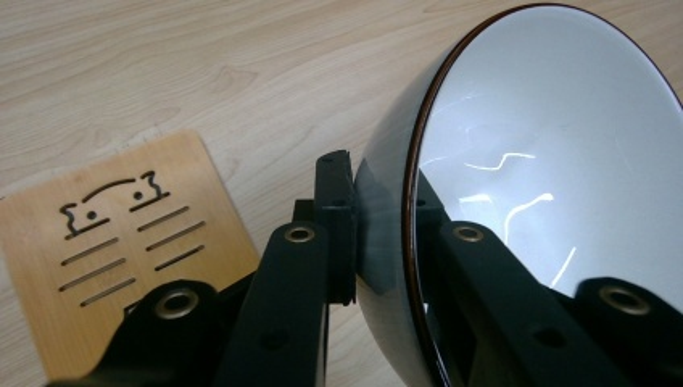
distance the bowl at [533, 162] and the surface at [466, 224]
[inches] 4.3 inches
Is the bowl at [533, 162] further back in the scene than the surface at [31, 202]? No
Relative to the camera, is the surface at [385, 305] farther off than the surface at [203, 41]? No
What distance is the surface at [87, 68] from the camera at (inches)? 10.4 inches
Is the surface at [250, 220] or the surface at [466, 224] the nearer one? The surface at [466, 224]
how far away is the surface at [31, 202] from the surface at [203, 41]
[inches] 6.7 inches
What's the camera depth reading for the surface at [543, 244] (inches)? 6.6 inches
